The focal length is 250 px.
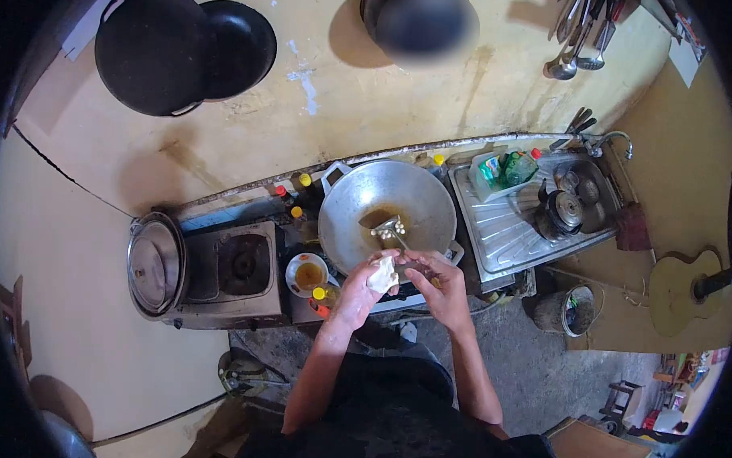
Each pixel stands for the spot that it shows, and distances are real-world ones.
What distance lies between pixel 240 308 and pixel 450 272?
2.394 feet

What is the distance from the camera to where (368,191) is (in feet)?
2.583

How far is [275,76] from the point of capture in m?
0.425

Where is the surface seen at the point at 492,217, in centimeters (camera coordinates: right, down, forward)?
(43.4, -3.7, 77.1)

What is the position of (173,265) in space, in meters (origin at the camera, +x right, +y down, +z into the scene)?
(-0.654, 0.127, 0.644)

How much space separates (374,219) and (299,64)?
20.58 inches

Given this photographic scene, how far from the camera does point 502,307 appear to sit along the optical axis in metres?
1.361

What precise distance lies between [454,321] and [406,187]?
19.82 inches

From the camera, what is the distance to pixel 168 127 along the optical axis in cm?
43.6

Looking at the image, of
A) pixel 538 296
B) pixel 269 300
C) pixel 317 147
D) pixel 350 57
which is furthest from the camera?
pixel 538 296

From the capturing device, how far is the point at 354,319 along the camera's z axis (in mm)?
369

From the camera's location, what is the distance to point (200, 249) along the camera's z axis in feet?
2.591

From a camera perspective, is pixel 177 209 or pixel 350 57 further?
pixel 177 209

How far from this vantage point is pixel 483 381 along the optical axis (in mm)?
320

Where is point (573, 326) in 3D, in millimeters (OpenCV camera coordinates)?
(1397, 666, 1122)

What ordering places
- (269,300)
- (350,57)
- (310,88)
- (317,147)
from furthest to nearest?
(269,300) > (317,147) > (310,88) > (350,57)

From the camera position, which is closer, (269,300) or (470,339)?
(470,339)

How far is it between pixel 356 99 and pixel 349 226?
377mm

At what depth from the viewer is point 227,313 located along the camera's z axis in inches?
29.65

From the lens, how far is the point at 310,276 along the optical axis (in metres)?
0.862

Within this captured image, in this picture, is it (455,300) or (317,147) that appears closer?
(455,300)

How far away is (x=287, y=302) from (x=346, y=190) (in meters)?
0.454

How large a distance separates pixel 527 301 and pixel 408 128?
1.436 meters
